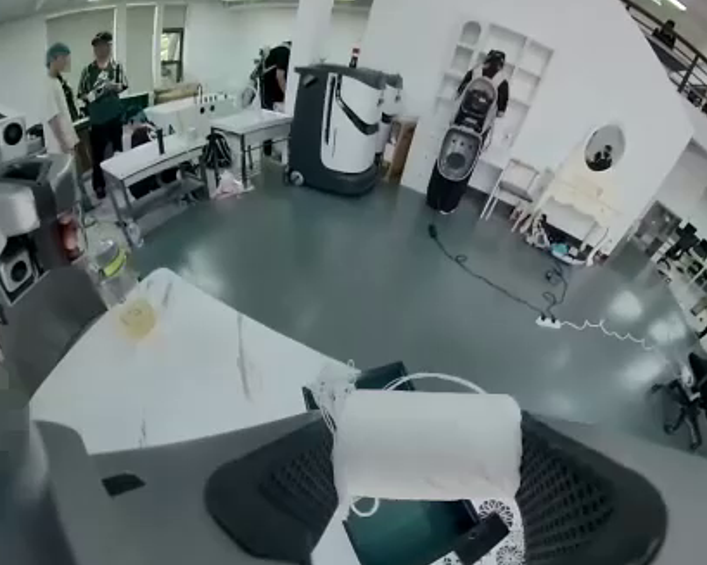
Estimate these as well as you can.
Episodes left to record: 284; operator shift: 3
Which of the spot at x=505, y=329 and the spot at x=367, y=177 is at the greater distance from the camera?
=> The spot at x=367, y=177 sits farther back.
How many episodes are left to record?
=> 284 episodes
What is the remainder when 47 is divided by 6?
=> 5
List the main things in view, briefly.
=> People, tables, large machines, shelves, a chair, an oval mirror, cables, a white roll
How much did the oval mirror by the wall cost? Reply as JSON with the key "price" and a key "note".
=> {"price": null, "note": "The photo doesn't show what the mirror cost, so I can't tell."}
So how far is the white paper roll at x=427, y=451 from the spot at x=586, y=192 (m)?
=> ~3.20 metres
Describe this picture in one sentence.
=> A wide-angle view of a workshop-like room with a grey floor, a few people, large machines and tables along the far side, and a white cylindrical item held up close to the camera.
